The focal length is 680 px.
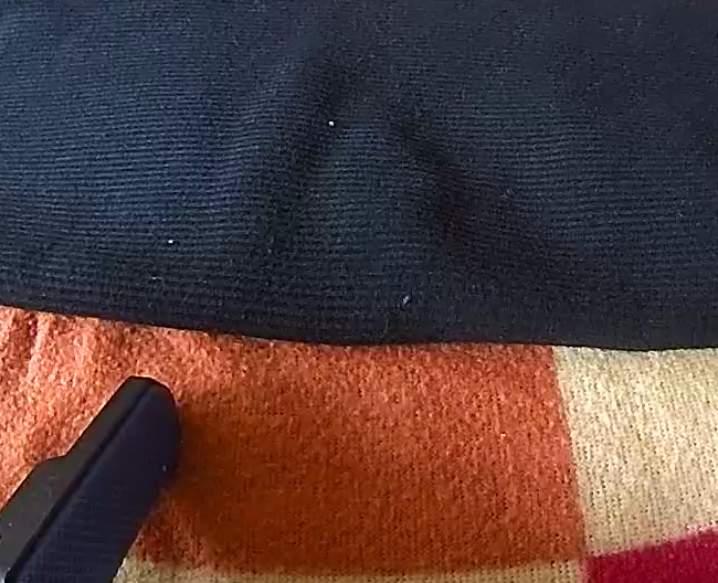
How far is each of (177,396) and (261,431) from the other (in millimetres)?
18

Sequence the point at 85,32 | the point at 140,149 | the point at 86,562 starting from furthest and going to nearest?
the point at 85,32 → the point at 140,149 → the point at 86,562

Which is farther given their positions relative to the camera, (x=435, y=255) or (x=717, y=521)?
(x=435, y=255)

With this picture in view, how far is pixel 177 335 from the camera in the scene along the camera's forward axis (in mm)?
131

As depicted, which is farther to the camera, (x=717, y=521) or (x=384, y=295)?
(x=384, y=295)

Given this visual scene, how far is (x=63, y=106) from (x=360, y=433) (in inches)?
4.32

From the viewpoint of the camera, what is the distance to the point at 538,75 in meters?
0.139

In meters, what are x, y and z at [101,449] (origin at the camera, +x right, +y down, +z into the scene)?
(-0.039, 0.024, 0.096)

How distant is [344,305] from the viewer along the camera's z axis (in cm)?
12.3

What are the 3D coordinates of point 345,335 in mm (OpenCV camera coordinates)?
(-3, 8, 123)

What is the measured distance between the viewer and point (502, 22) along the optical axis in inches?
5.99

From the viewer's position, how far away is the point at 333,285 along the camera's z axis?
0.405 feet

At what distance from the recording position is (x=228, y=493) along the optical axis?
11.2cm

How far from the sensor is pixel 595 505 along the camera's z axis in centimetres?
10.3

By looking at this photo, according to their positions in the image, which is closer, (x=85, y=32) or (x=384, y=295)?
(x=384, y=295)

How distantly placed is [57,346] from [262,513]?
57 mm

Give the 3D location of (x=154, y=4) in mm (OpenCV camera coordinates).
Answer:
(-60, -78, 175)

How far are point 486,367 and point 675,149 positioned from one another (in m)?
0.058

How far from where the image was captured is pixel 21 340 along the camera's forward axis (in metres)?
0.134

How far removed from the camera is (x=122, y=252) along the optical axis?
0.131 meters

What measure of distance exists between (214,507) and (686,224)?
98 mm

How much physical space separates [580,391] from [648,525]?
1.06 inches

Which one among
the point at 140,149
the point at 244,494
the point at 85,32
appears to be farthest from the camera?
the point at 85,32
